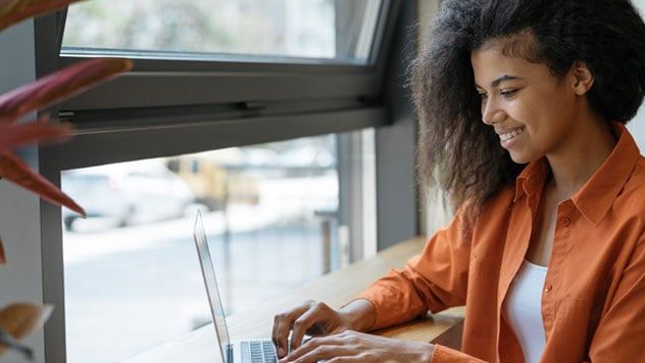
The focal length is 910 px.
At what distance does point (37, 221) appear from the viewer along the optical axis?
5.17 feet

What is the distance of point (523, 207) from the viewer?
193cm

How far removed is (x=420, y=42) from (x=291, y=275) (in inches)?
51.7

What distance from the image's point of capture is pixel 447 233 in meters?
2.08

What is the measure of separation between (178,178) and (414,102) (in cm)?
171

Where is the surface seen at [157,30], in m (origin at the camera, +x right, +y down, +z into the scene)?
(-0.47, -0.43, 2.58)

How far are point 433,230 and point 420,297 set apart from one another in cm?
86

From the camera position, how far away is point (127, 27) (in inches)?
90.6

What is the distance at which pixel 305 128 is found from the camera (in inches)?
101

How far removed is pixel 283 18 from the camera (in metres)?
3.16

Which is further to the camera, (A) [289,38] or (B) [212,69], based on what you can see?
(A) [289,38]

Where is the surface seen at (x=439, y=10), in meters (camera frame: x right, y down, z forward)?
(0.25, -0.37, 1.97)

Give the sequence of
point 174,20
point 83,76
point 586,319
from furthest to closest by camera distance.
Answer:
point 174,20
point 586,319
point 83,76

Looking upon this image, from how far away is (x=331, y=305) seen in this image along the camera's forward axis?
2.16 meters

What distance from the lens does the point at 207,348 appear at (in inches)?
73.1

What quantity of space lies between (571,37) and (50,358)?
1115 millimetres

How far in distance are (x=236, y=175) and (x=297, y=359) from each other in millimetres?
2079

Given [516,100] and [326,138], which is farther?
[326,138]

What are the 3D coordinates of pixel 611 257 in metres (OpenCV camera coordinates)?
(0.52, 0.14, 1.62)

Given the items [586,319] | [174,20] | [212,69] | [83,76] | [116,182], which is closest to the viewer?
[83,76]

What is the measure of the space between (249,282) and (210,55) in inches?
74.5

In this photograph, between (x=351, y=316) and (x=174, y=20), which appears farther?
(x=174, y=20)

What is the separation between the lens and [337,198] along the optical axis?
319 cm
